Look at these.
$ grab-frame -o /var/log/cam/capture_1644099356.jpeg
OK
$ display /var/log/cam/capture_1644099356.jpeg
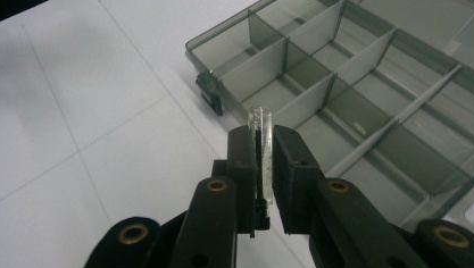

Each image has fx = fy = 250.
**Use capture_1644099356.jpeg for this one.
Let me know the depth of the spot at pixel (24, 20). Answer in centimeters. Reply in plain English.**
It's about 31 cm away.

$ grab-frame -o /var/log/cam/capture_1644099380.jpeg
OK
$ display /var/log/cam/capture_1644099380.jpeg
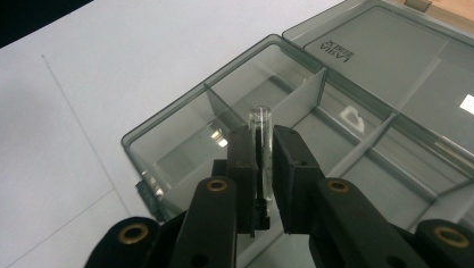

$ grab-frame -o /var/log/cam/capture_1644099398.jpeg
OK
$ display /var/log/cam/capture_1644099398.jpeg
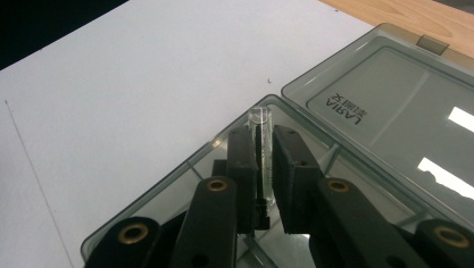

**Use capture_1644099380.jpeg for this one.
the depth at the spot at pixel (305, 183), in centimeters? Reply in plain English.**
Around 7 cm.

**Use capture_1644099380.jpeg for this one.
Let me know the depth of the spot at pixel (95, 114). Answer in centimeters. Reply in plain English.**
Roughly 22 cm.

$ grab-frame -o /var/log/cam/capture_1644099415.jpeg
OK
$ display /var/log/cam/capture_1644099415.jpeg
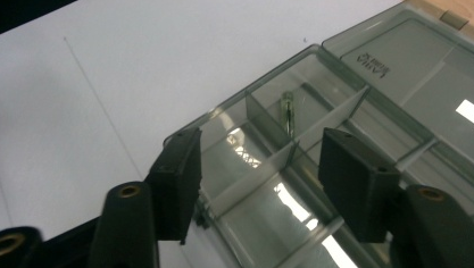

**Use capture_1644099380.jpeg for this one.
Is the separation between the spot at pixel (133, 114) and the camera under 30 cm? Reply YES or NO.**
YES

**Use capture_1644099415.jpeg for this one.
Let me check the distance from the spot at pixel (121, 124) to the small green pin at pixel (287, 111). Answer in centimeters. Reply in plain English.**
I'd say 14 cm.

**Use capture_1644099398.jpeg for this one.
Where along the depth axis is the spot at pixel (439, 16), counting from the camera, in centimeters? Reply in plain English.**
23 cm from the camera.

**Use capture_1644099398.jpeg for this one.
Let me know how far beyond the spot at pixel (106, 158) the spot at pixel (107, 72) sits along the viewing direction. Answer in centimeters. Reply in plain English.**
Looks like 5 cm.

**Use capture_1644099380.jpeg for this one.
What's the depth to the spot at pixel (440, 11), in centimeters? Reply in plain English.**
Close to 22 cm.

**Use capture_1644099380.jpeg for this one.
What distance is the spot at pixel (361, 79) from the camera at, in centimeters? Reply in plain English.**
20 cm or so.

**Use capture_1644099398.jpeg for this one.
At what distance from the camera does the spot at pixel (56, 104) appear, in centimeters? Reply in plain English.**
22 cm.

